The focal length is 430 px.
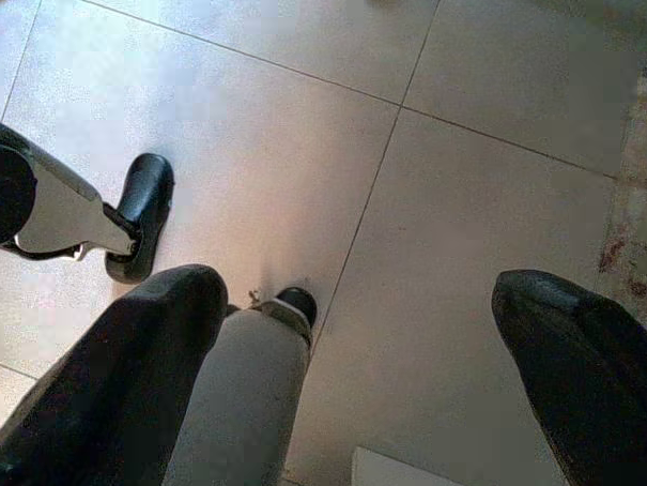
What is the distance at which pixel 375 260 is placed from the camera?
59.4 centimetres

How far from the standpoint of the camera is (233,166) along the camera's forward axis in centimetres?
59.9

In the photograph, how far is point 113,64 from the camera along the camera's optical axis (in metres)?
0.609

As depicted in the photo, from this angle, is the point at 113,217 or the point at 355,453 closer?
the point at 113,217

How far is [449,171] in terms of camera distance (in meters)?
0.579

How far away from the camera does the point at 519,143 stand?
570 millimetres

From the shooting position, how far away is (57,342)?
638mm

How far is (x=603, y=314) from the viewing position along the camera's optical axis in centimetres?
7.1

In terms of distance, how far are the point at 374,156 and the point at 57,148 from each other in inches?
17.74

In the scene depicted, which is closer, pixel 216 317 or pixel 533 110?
pixel 216 317

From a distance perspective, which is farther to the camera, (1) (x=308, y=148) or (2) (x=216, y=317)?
(1) (x=308, y=148)

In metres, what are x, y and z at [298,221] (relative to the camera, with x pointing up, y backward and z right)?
(0.030, -0.598, -0.033)

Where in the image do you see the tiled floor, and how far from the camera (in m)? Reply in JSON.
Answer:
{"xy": [307, 143], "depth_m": 0.589}

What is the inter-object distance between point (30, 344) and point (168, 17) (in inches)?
20.03

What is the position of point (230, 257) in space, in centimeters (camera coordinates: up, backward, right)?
(-2.0, -61.0, -13.0)

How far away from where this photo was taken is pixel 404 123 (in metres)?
0.578

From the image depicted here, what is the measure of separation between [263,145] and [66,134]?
0.285 metres
